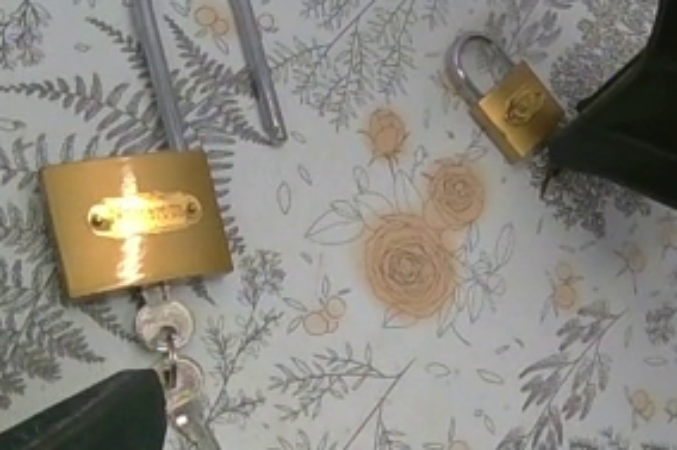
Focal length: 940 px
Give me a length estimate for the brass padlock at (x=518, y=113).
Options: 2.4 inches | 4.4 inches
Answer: 2.4 inches
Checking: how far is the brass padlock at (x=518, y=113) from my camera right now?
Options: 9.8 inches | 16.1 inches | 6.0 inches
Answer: 16.1 inches
